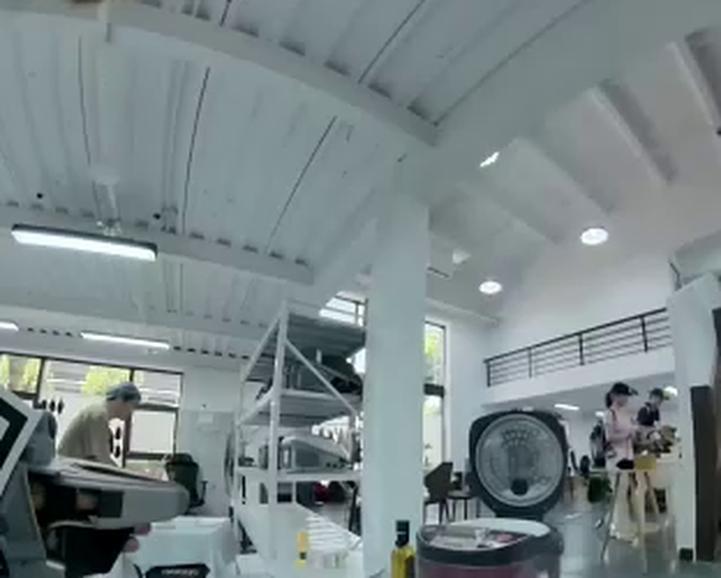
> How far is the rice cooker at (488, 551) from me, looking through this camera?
About 38.9 cm
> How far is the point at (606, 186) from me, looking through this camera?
About 566.7 cm
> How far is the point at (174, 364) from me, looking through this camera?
About 584.9 cm
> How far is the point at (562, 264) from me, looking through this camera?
About 690.9 cm
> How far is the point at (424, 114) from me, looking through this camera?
About 196.0 cm
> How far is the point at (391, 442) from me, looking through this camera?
About 157.7 cm
